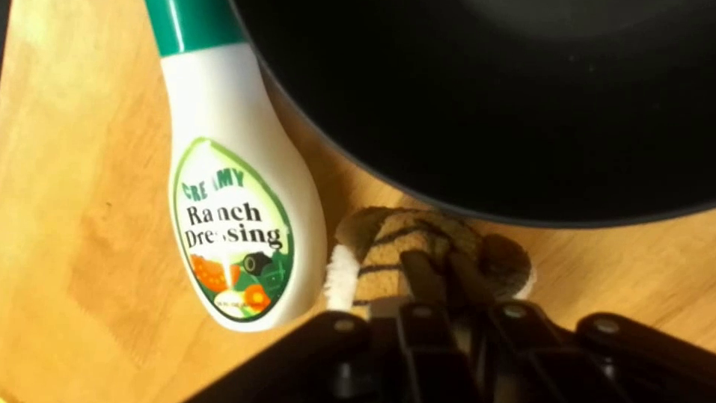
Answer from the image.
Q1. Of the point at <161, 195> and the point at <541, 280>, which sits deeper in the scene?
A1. the point at <161, 195>

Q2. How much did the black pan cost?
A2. Can't tell from the photo.

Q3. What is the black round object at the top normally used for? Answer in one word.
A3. Cooking

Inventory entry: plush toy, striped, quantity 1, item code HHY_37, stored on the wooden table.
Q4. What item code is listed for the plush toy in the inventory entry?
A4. The item code listed for the plush toy is HHY_37.

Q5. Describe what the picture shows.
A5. A black gripper reaches toward a striped plush toy on a wooden surface, beside a white ranch dressing bottle with a green cap and a large black pan.

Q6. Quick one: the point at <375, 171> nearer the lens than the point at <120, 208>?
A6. yes

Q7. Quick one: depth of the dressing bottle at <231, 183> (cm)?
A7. about 20.1 cm

